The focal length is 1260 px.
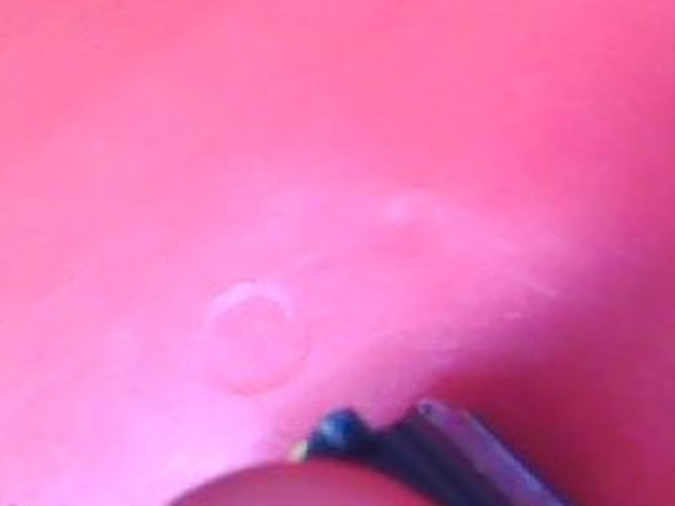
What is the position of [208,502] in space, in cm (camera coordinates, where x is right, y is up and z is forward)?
(-1.0, -1.9, 9.9)

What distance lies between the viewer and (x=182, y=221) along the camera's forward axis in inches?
7.16

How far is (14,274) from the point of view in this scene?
0.614 feet

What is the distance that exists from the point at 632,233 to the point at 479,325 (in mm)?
24

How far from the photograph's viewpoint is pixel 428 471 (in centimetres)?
13.3

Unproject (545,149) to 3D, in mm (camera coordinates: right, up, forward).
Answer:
(28, 14, 170)

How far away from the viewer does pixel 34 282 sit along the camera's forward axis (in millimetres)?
186

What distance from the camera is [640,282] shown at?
165 mm

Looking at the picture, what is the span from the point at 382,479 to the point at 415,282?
74 millimetres

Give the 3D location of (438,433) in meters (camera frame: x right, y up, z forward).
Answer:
(0.011, -0.020, 0.141)

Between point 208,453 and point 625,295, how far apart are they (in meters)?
0.061

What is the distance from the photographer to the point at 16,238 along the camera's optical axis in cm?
18.8

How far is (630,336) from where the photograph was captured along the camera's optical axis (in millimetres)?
165

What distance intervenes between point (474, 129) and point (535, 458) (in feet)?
0.149

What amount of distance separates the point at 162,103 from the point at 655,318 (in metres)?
0.077

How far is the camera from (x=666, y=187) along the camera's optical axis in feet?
0.545

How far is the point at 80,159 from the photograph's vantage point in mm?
187
